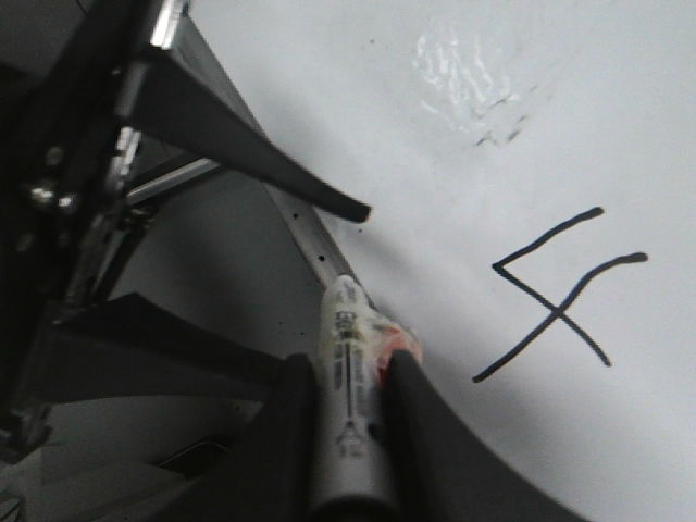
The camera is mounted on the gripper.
marker in view - yes
